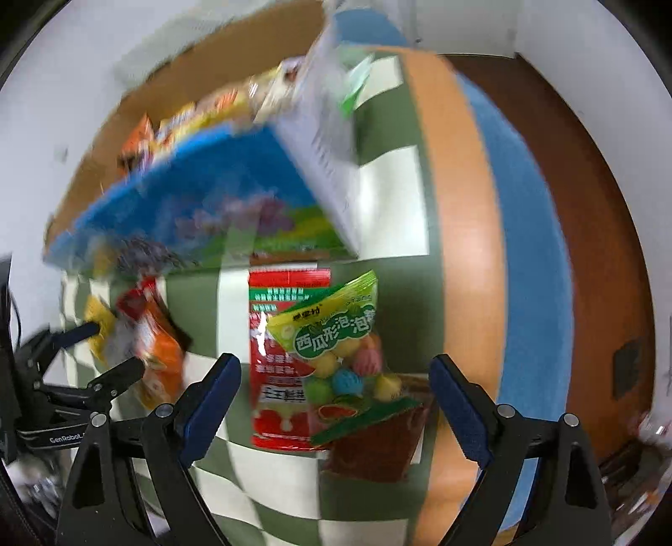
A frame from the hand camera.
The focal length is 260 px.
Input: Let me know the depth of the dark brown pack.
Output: 0.150 metres
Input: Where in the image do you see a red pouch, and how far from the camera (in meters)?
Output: (x=276, y=378), 0.179 metres
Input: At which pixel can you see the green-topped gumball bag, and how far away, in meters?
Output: (x=340, y=340), 0.166 metres
